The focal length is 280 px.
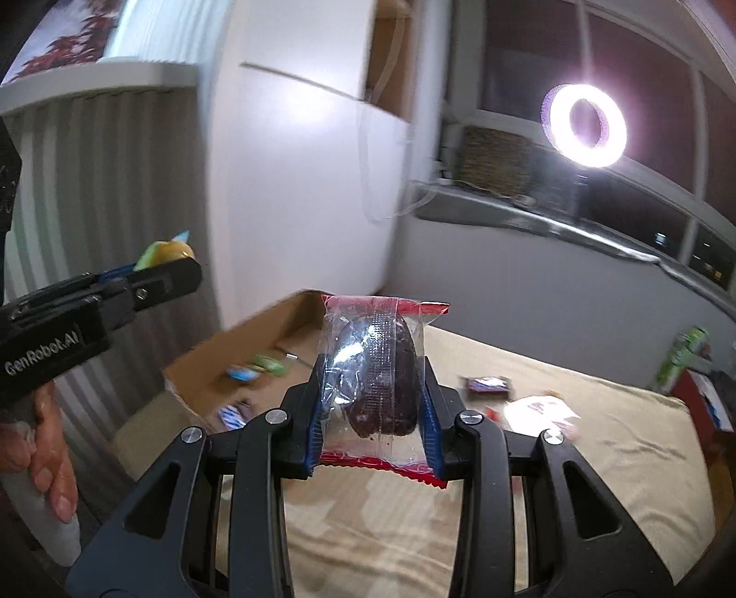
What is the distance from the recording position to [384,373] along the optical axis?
3.58 inches

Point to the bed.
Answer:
[625,445]

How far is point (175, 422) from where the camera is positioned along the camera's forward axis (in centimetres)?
22.7

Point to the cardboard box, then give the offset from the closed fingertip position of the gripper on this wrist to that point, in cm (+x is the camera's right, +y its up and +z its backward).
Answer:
[207, 354], offset (-17.7, -3.3, -14.0)

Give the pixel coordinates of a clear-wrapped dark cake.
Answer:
(376, 371)

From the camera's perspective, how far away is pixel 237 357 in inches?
12.22

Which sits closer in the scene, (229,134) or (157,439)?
(157,439)

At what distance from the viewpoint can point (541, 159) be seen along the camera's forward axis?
1.093 m

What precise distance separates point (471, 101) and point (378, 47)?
787 millimetres

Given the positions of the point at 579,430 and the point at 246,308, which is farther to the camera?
the point at 246,308

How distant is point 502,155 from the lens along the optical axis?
1.165 m

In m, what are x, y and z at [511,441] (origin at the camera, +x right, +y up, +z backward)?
(0.041, -0.043, -0.066)

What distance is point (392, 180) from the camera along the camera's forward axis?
0.724 m

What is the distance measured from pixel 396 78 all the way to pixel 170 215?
0.704 metres

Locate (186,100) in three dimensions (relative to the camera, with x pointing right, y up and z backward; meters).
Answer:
(-0.225, 0.235, -0.236)

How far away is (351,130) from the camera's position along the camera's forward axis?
0.485 meters

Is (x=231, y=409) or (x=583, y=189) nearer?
(x=231, y=409)

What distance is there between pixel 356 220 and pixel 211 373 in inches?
17.81

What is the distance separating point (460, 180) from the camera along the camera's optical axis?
1290 mm

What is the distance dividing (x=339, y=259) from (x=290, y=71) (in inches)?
15.44
